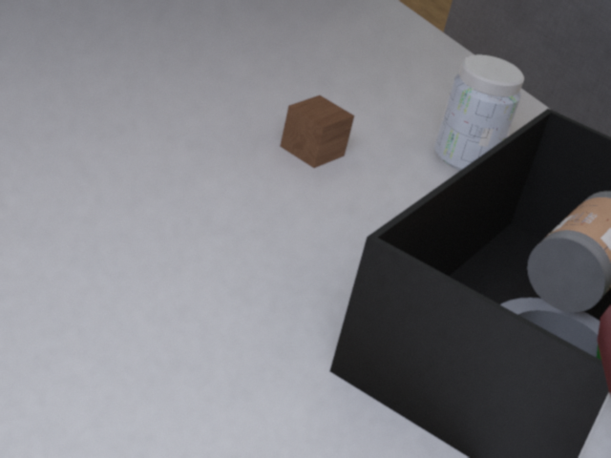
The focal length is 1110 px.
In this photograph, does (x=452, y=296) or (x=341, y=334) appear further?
(x=341, y=334)

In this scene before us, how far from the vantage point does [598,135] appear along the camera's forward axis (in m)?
0.934

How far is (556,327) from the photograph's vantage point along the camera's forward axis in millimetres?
834

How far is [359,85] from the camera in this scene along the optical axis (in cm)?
119.9

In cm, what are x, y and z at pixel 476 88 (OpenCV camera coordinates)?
(16.0, -13.2, 103.6)

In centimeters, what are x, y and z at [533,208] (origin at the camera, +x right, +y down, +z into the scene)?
(20.4, -1.8, 99.6)

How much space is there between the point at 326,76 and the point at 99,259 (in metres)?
0.432

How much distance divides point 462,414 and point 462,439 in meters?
0.020

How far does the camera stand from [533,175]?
0.983 metres

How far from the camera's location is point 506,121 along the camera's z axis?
41.57 inches

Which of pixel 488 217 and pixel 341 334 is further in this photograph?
pixel 488 217

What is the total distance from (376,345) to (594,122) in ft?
2.703

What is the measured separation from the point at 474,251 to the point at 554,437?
0.272 m

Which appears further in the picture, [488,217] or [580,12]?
[580,12]

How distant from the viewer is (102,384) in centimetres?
74.4

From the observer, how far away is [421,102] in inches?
47.00

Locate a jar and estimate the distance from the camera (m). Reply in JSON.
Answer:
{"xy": [478, 110], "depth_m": 1.043}

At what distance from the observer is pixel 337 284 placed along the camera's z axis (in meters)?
0.889
